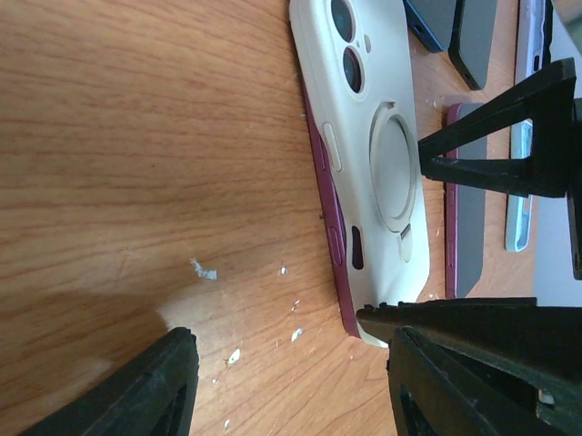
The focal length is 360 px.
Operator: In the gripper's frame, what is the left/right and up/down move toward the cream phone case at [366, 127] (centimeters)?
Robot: 2.8 centimeters right; 4.6 centimeters up.
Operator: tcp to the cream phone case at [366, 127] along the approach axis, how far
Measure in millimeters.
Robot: About 66 millimeters.
